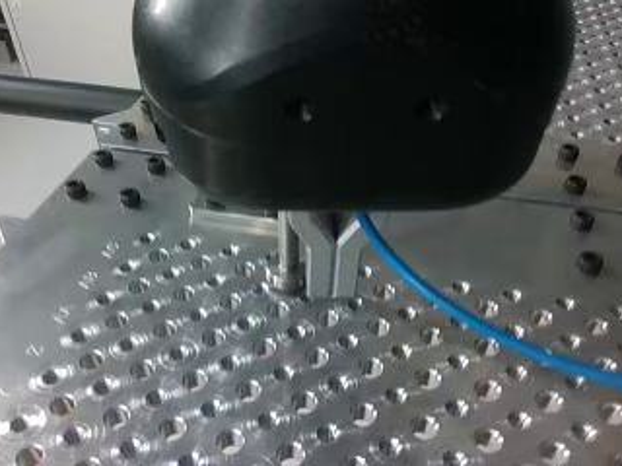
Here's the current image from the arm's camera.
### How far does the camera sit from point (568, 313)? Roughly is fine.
Roughly 24 cm from the viewpoint.

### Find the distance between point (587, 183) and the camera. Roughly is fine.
It's about 31 cm away.

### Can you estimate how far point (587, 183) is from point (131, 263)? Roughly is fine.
I get 23 cm.

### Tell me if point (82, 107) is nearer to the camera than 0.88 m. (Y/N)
Y

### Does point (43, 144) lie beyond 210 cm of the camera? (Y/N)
N

